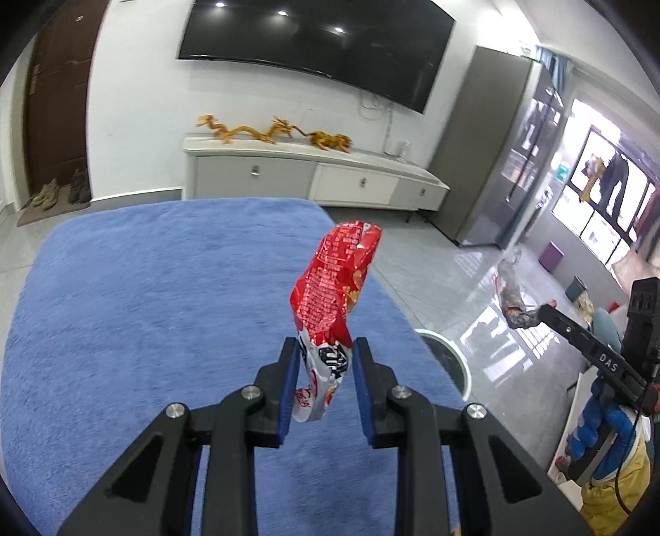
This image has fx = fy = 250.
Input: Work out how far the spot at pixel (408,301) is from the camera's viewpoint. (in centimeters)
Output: 117.5
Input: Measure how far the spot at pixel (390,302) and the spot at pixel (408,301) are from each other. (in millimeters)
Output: 860
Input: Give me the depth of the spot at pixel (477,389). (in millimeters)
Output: 876
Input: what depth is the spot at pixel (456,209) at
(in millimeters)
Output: 1786
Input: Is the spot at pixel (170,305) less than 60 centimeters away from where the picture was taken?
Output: Yes.
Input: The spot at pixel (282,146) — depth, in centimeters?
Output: 111.5
